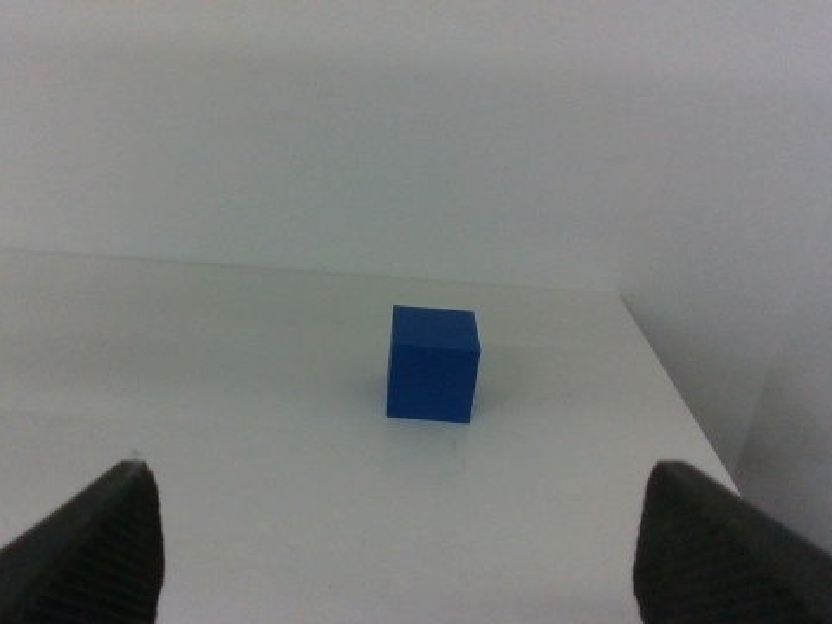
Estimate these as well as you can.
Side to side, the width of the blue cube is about 50 mm.
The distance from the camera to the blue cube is 441 mm.
